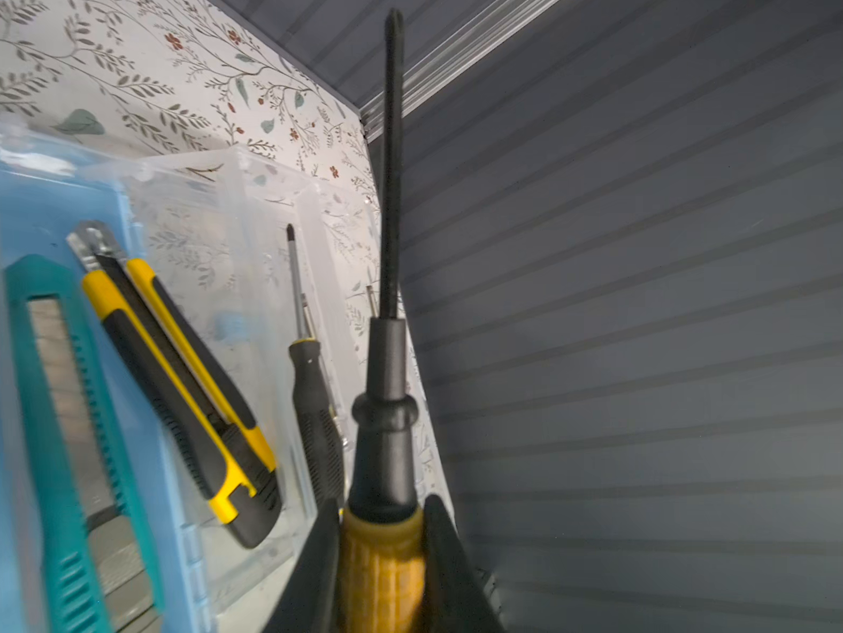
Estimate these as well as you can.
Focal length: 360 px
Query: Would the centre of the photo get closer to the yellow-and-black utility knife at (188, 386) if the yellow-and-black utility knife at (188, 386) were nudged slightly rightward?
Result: yes
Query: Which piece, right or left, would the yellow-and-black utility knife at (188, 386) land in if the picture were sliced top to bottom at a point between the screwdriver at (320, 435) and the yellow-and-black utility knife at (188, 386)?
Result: left
